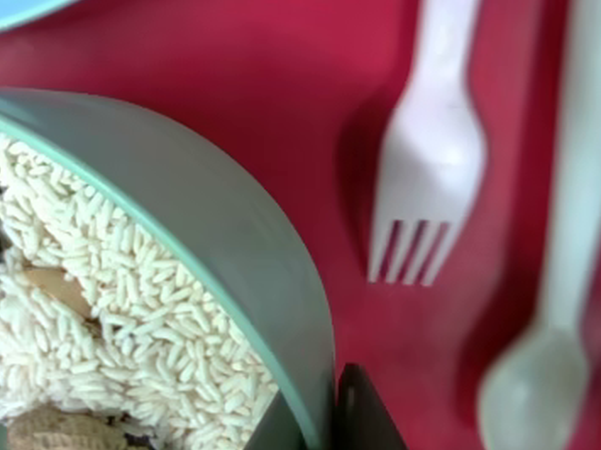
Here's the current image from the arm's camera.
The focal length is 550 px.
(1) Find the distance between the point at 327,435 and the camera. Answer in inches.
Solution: Approx. 3.0 in.
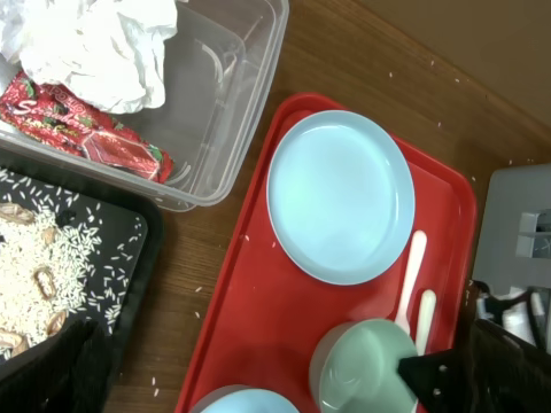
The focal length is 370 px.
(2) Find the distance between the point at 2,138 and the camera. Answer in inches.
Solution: Approx. 9.6 in.
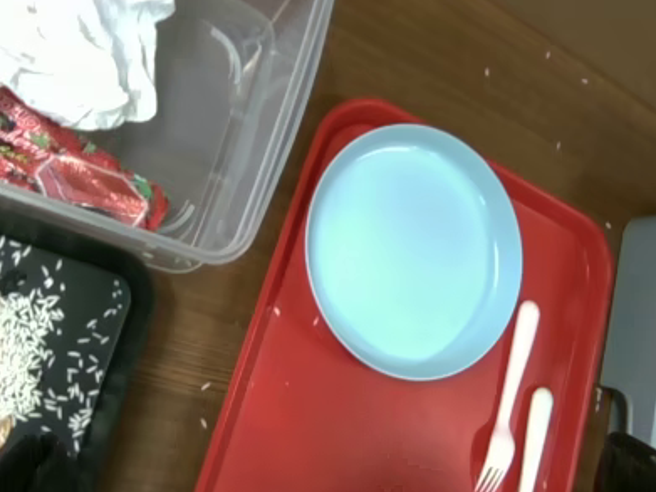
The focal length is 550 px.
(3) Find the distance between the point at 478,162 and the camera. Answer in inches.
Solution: Approx. 16.6 in.
